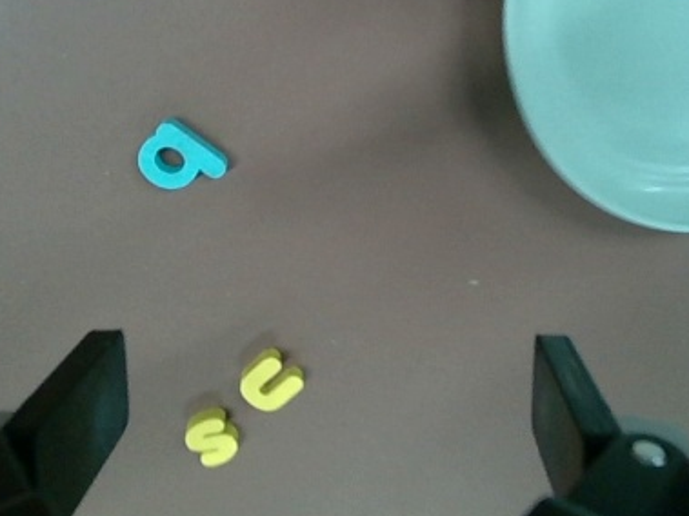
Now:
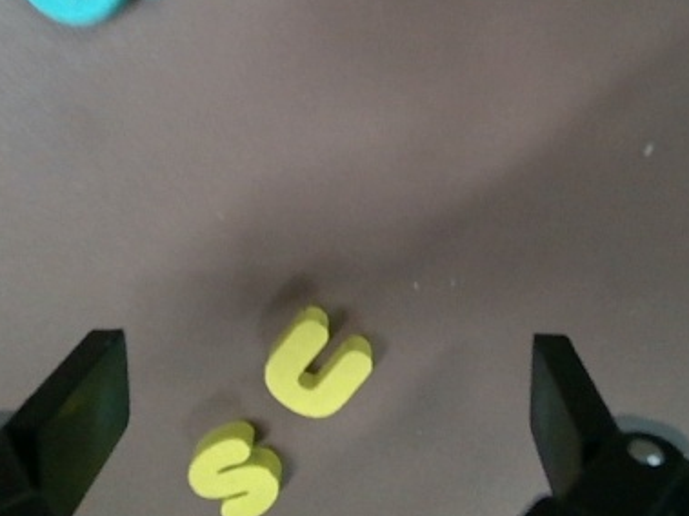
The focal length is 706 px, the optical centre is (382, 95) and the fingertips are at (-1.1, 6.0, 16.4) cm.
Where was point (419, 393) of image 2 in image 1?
[326, 401]
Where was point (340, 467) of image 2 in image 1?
[274, 439]
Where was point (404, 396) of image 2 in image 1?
[320, 405]
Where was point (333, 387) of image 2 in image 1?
[278, 395]
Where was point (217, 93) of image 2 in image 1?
[239, 229]
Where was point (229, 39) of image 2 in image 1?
[252, 201]
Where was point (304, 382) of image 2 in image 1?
[262, 391]
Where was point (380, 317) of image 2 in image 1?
[311, 357]
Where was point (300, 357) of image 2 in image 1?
[263, 376]
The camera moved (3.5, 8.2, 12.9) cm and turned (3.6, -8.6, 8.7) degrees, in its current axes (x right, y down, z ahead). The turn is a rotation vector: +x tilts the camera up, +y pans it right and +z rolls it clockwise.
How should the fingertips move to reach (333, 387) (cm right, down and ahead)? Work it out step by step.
Match in image 1: (278, 395)
Lens distortion: small
With the camera's turn undone = (278, 395) rotated by (-3.6, 8.6, -8.7) degrees = (434, 451)
Disparity in x = 434 - 333 = 101 px
Pixels from centre = 434 - 382 = 52 px
Depth = (focal length * move right - pixels from centre * move ahead) / disparity = (706 * 3.5 - 52 * 12.9) / 101 = (2471 - 670.8) / 101 = 1800.2 / 101 = 17.8 cm
Right of the camera = (x - centre x) * depth / focal length = (333 - 382) * 17.8 / 706 = -1.2 cm
Down from the camera = (y - centre y) * depth / focal length = (387 - 95) * 17.8 / 706 = 7.4 cm
Offset = (right, down, depth) - fingertips = (-1.2, 7.4, 17.8) - (-1.1, 6.0, 16.4) = (-0.1, 1.4, 1.4) cm
Between the fingers? maybe
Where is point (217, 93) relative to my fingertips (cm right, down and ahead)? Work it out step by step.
Match in image 1: (239, 229)
Lens distortion: small
With the camera's turn undone = (239, 229) rotated by (-3.6, 8.6, -8.7) degrees = (370, 285)
Disparity in y = 285 - 93 = 192 px
Pixels from centre = 285 - 95 = 190 px
Depth = (focal length * move down - pixels from centre * move ahead) / disparity = (706 * 8.2 - 190 * 12.9) / 192 = (5789.2 - 2451) / 192 = 3338.2 / 192 = 17.4 cm
Right of the camera = (x - centre x) * depth / focal length = (217 - 382) * 17.4 / 706 = -4.1 cm
Down from the camera = (y - centre y) * depth / focal length = (93 - 95) * 17.4 / 706 = 0.0 cm
Offset = (right, down, depth) - fingertips = (-4.1, 0.0, 17.4) - (-1.1, 6.0, 16.4) = (-3.0, -6.0, 1.0) cm
Between the fingers? no
